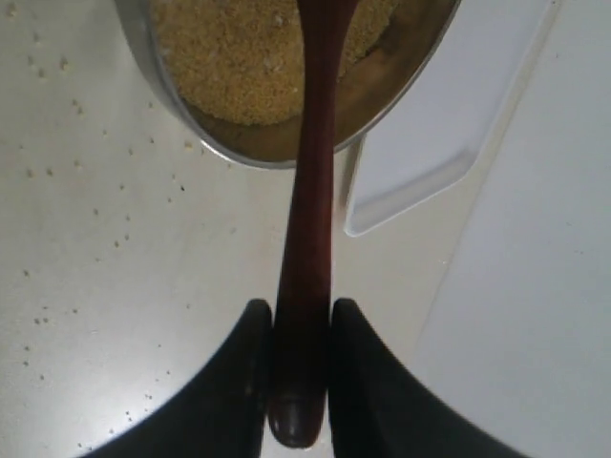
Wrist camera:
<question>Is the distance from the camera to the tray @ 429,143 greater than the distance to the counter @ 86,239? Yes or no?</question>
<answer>Yes.</answer>
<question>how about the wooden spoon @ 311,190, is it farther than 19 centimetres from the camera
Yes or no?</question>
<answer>No.</answer>
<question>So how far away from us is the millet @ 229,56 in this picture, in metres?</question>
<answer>0.158 metres.</answer>
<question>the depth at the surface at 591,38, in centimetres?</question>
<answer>41.3 centimetres.</answer>
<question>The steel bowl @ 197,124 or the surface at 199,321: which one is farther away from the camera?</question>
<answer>The surface at 199,321.</answer>
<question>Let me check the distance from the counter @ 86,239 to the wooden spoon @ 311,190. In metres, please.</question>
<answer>0.145 metres.</answer>
